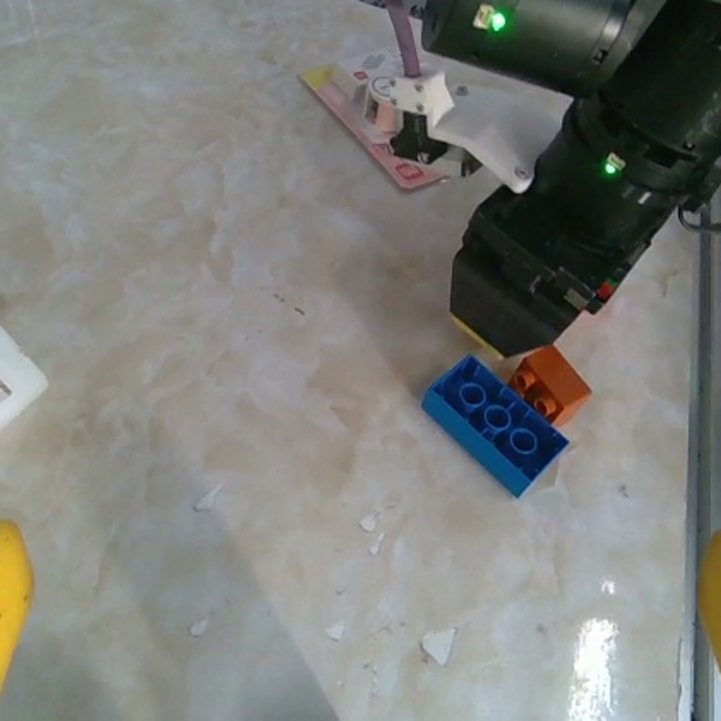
Question: Any idea how wide the blue brick is?
Answer: 3.6 centimetres.

Question: length the blue brick please
Answer: 6.4 centimetres.

Question: The orange lego at x=543, y=379 — how wide is it in reality?
Answer: 3.6 centimetres.

Question: Next, the distance between the blue brick at x=500, y=430 and the orange lego at x=543, y=379.
Answer: 3.3 centimetres.

Question: What's the depth to the blue brick?
Answer: 31.6 centimetres.

Question: What depth does the camera see the orange lego at x=543, y=379 at?
Answer: 32.3 centimetres.

